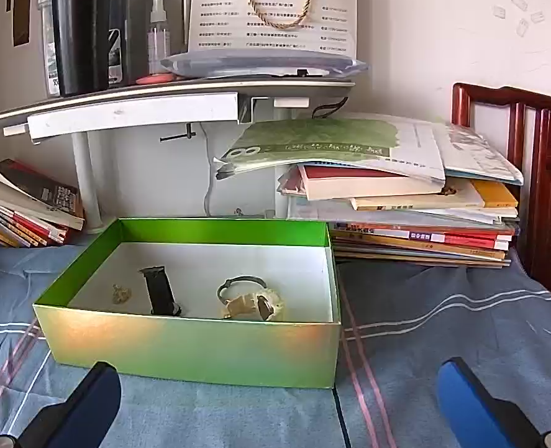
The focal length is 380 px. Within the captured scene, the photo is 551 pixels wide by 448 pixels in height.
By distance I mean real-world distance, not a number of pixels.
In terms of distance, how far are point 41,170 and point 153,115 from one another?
456 millimetres

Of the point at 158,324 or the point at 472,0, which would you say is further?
the point at 472,0

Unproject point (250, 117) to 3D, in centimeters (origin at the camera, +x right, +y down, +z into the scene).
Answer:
(-2.6, -11.0, 38.5)

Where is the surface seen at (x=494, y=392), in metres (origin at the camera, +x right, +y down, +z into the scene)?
(0.197, 0.147, 0.278)

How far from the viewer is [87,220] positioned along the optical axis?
24.61 inches

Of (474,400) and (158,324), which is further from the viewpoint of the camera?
(158,324)

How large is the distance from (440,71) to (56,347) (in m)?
0.724

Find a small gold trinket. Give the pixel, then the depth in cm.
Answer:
(120,294), 42.6 cm

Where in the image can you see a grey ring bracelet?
(240,284)

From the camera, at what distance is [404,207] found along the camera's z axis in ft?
1.434

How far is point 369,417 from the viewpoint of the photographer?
268mm

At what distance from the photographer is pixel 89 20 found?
1.201 ft

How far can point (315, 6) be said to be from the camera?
47.4cm

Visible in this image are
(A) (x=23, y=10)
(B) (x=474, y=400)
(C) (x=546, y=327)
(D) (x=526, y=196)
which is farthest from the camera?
(D) (x=526, y=196)

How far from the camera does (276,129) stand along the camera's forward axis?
518mm

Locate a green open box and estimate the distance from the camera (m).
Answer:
(194, 348), 0.292 m

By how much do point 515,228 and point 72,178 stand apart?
29.78 inches

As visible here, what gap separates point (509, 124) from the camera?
65.6 centimetres

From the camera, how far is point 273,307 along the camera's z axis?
35.6 centimetres

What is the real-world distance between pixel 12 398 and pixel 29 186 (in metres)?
0.418
